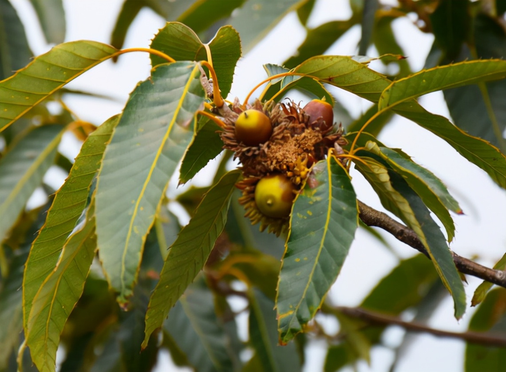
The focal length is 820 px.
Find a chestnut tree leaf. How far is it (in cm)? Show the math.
Pixel: (142, 167)
Edge pixels: (108, 280), (176, 61)
Span in the image = sqrt((176 - 108)^2 + (280 - 61)^2) = 229 px
Physical span: about 9.3 cm
Distance = focal length * physical span / span in the image = 820 * 9.3 / 229 = 33.3 cm
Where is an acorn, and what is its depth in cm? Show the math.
Pixel: (274, 195)
Edge pixels: (274, 174), (274, 217)
Span in the image = 217 - 174 = 43 px
Physical span: about 2.0 cm
Distance = focal length * physical span / span in the image = 820 * 2.0 / 43 = 38.1 cm
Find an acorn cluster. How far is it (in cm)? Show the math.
Pixel: (278, 154)
Edge pixels: (252, 223), (296, 104)
Span in the image = sqrt((296 - 252)^2 + (223 - 104)^2) = 127 px
Physical span: about 6.1 cm
Distance = focal length * physical span / span in the image = 820 * 6.1 / 127 = 39.4 cm
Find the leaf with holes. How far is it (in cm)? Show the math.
Pixel: (315, 246)
Edge pixels: (285, 343), (336, 161)
Span in the image = sqrt((336 - 285)^2 + (343 - 161)^2) = 189 px
Physical span: about 8.2 cm
Distance = focal length * physical span / span in the image = 820 * 8.2 / 189 = 35.6 cm
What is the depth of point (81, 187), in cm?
38.4
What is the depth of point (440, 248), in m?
0.365
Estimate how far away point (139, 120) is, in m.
0.348
